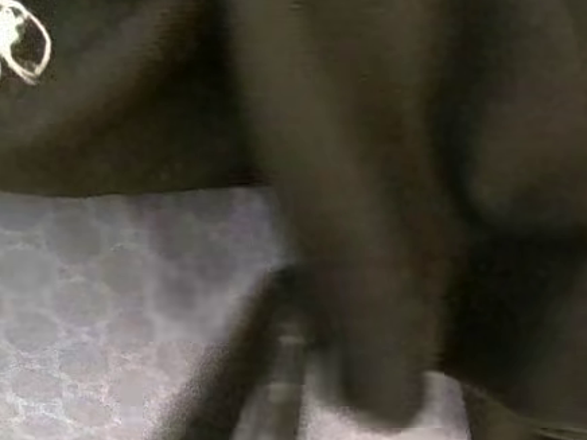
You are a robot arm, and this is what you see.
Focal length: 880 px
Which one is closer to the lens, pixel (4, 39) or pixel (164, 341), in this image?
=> pixel (4, 39)
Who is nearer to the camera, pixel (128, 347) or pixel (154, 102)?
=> pixel (154, 102)
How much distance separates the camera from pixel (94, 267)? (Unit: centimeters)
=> 11.8
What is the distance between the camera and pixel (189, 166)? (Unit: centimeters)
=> 10.4
